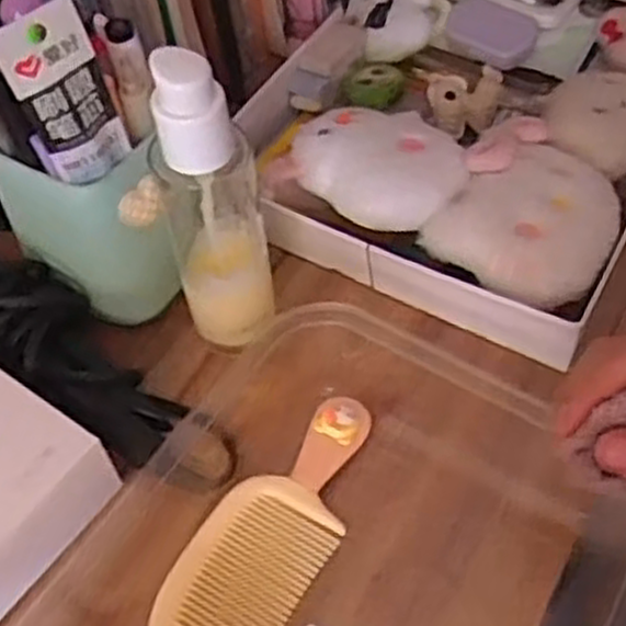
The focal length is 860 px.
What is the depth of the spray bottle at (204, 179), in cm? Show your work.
Endpoints: (168, 45), (245, 345)
True span ≈ 13.9 cm
Apparent span = sqrt((245 - 168)^2 + (345 - 45)^2) = 310 px
Distance from the camera = focal length * true span / apparent span = 860 * 13.9 / 310 = 38.6 cm
